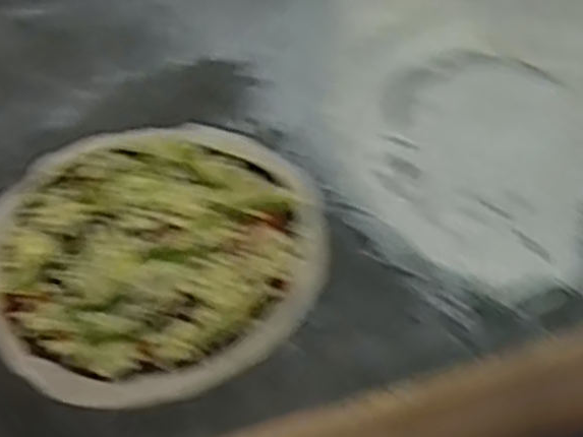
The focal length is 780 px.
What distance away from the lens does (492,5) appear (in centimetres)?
92.9

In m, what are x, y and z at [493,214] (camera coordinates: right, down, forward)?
(0.194, -0.003, 0.757)

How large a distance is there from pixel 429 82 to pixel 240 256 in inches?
12.00

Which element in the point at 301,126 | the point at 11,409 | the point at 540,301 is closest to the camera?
the point at 11,409

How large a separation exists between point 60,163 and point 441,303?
0.40 metres

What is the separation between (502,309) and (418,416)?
120mm

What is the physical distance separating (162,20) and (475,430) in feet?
1.85

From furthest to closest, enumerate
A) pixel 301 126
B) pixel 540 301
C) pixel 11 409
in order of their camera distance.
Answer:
pixel 301 126, pixel 540 301, pixel 11 409

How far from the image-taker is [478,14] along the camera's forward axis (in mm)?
918

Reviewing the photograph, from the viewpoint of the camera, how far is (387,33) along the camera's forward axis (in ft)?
2.94

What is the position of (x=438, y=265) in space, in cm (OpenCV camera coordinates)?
(13.4, 4.3, 72.2)

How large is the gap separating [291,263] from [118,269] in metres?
0.16

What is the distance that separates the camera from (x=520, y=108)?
83.7 centimetres

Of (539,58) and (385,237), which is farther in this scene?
(539,58)

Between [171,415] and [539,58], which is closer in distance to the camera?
[171,415]

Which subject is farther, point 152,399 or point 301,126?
point 301,126

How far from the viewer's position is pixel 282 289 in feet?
2.27

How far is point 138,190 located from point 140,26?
0.24m

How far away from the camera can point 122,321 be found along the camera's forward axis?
0.67 meters

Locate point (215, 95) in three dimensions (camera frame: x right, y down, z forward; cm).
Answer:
(-8.5, -13.7, 86.8)

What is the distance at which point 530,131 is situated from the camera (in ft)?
2.69

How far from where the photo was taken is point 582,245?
0.73 metres

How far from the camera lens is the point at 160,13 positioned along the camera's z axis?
0.92 m
